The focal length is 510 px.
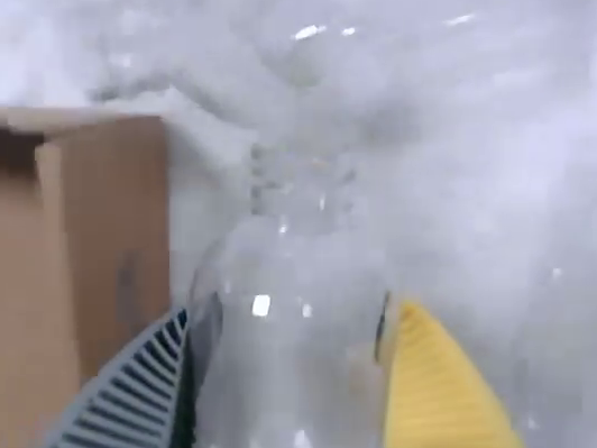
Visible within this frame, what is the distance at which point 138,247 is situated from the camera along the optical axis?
0.469ft

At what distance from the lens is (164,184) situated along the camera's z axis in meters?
0.16

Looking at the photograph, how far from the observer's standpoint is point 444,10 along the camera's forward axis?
0.437 ft

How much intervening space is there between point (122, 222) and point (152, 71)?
0.159ft

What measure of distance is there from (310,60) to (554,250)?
8.5 cm

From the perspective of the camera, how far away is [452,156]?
141 mm

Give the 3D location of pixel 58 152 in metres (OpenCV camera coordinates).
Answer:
(-0.051, -0.015, 0.107)

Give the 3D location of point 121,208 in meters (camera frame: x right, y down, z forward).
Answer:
(-0.047, -0.004, 0.133)

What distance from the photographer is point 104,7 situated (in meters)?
0.15

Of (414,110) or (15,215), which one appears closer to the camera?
(414,110)

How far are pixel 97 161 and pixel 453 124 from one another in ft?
0.31

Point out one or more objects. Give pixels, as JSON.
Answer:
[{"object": "cardboard box", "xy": [54, 279]}, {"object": "clear bottle", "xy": [288, 301]}]

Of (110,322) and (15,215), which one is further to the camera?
(15,215)

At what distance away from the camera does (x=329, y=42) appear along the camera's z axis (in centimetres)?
14.0

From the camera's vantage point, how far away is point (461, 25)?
13.3cm

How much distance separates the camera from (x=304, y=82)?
0.471ft

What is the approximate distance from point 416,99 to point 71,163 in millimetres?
89

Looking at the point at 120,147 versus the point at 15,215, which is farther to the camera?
the point at 15,215
